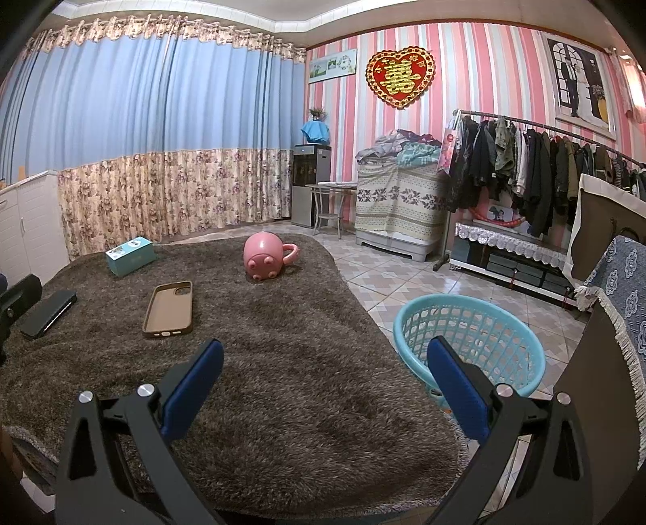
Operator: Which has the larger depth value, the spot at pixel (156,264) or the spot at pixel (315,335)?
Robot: spot at pixel (156,264)
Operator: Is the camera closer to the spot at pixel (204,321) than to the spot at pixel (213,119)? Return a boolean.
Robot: True
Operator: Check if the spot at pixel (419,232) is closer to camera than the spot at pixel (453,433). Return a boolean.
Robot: False
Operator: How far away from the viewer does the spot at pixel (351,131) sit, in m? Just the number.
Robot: 2.663
